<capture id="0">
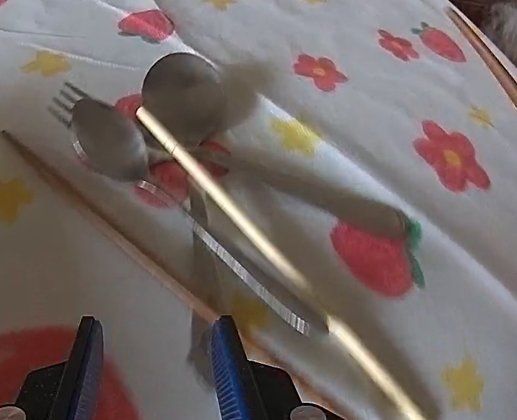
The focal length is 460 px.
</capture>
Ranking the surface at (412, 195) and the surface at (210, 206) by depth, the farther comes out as the surface at (412, 195).
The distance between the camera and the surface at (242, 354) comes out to 10.5 cm.
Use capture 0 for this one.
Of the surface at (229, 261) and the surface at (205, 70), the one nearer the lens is the surface at (229, 261).
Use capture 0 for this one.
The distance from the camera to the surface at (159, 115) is 21.4 cm.
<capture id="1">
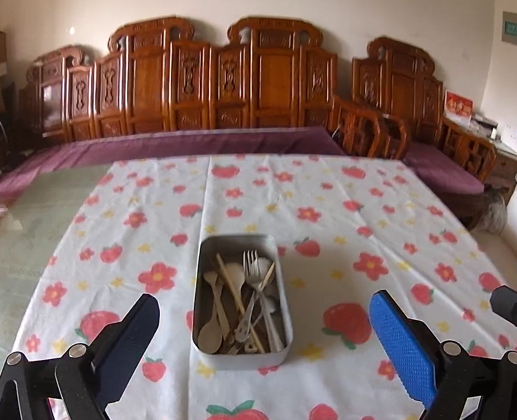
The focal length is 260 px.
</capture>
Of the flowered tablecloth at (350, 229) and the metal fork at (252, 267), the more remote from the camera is the flowered tablecloth.
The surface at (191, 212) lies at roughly 56.8 cm from the camera.
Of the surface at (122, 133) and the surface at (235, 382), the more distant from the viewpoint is the surface at (122, 133).
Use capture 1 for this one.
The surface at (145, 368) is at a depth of 28.1 cm.
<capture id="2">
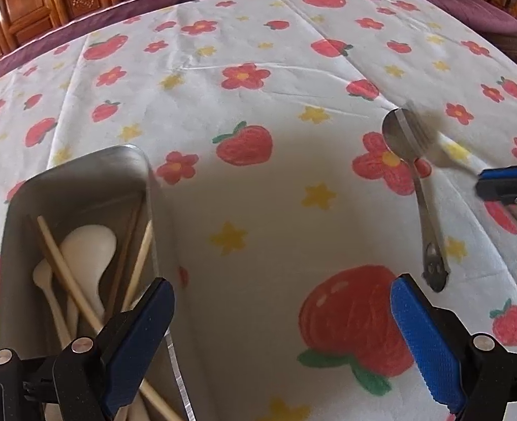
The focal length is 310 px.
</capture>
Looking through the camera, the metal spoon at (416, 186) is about 22.8 cm away.
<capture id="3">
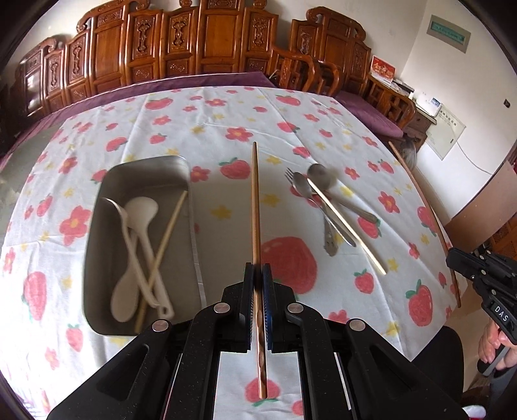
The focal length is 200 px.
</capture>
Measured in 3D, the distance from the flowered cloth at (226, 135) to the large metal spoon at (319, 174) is 19.4 cm.
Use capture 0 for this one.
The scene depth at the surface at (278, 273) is 19.3 cm.
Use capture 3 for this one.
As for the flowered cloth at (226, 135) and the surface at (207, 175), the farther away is the flowered cloth at (226, 135).
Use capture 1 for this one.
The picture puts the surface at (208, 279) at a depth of 39.0 cm.
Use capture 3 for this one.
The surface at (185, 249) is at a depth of 22.3 cm.
